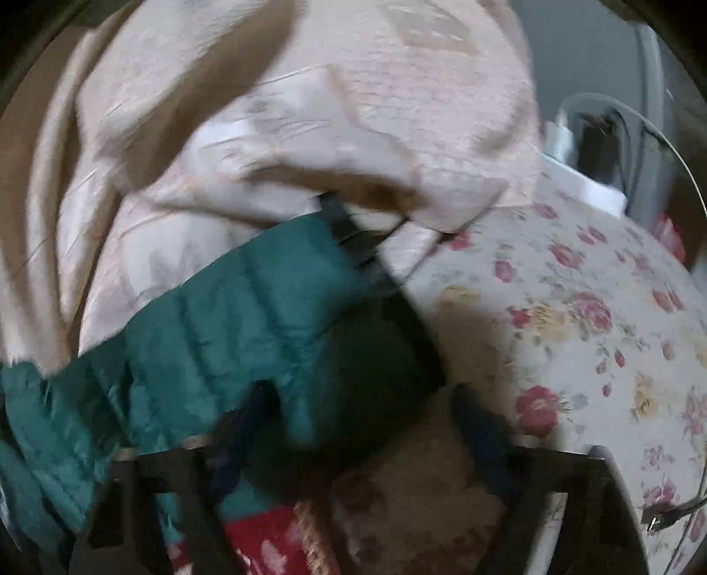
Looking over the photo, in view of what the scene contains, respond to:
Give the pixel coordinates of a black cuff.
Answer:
(353,230)

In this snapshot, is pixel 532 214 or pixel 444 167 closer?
pixel 444 167

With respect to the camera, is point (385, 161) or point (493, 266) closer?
point (385, 161)

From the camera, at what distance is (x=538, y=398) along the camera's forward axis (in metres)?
0.119

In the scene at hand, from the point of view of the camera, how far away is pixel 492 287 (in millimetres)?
172

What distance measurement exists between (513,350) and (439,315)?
0.052 m

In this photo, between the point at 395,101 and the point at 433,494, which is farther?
the point at 395,101

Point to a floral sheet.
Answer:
(575,327)

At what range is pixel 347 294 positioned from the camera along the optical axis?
12.9 cm

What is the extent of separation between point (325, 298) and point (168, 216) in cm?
11.5

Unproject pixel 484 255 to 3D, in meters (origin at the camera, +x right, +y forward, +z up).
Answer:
(0.098, 0.189, 0.044)

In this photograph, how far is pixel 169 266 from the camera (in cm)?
14.1

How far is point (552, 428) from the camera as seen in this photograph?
0.347 ft

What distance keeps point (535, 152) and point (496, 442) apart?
26.8cm

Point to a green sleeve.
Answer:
(247, 327)

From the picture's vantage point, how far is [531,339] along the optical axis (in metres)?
0.142

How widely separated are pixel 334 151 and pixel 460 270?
4.64 inches

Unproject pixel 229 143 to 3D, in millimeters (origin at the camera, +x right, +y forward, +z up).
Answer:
(-75, 127, 101)

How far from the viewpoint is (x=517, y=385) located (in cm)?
12.9

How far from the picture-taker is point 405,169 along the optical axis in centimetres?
15.0
